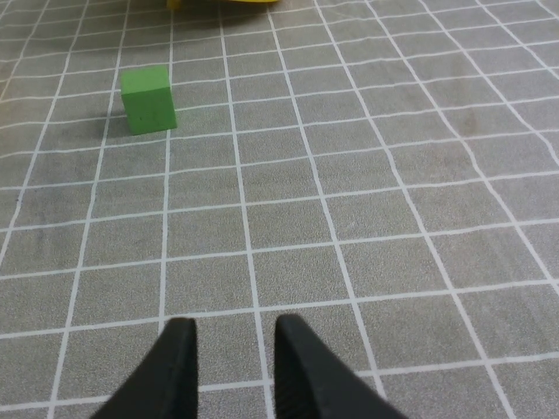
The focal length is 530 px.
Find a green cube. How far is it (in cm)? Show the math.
Pixel: (145, 82)
Edge pixels: (141, 68), (152, 131)
Size in the image = sqrt((152 - 141)**2 + (131 - 68)**2) = 64 px
Physical size ~ 4.9 cm
Distance = focal length * physical size / size in the image = 530 * 4.9 / 64 = 40.6 cm
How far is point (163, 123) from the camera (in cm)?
39.9
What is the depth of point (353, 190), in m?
0.328
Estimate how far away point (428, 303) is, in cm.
26.2
